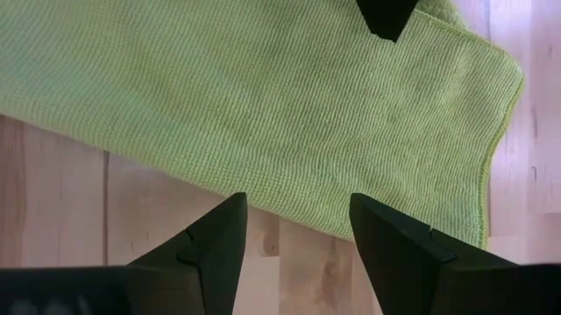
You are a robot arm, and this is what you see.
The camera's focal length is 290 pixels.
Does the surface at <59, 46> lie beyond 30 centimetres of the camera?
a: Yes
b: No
b
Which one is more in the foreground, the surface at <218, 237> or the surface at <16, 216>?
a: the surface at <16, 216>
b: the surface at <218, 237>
b
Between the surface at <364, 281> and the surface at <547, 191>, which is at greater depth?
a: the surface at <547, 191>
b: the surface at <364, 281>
a
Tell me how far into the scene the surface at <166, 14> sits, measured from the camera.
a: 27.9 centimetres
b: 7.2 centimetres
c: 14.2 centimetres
c
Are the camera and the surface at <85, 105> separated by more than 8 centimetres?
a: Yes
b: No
a
